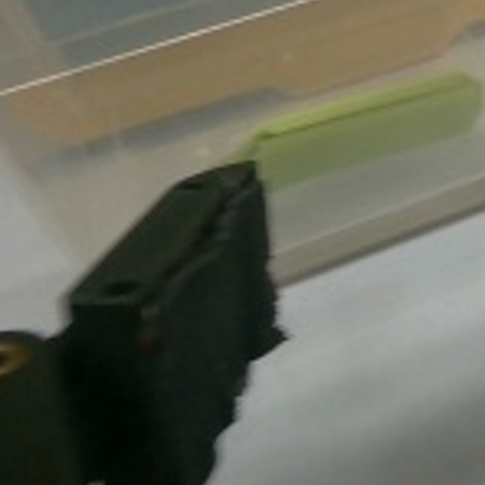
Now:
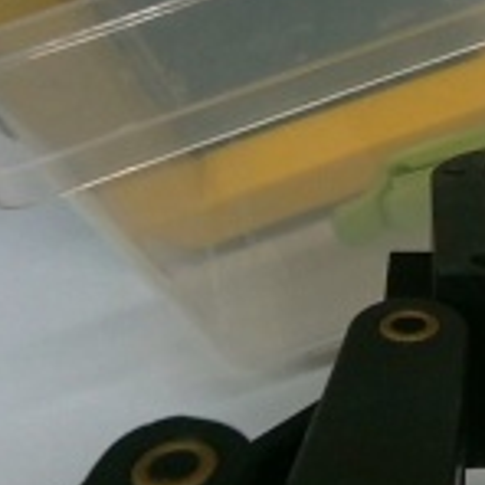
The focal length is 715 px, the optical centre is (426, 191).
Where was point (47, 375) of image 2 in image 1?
out of view
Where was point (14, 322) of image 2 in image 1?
out of view
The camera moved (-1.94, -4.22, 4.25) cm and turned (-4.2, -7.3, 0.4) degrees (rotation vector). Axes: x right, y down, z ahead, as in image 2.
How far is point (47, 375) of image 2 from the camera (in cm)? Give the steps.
In image 1: out of view, so can't triangulate
Estimated depth ~ 16.7 cm
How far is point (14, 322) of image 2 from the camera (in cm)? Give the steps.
In image 1: out of view, so can't triangulate
Estimated depth ~ 17.8 cm
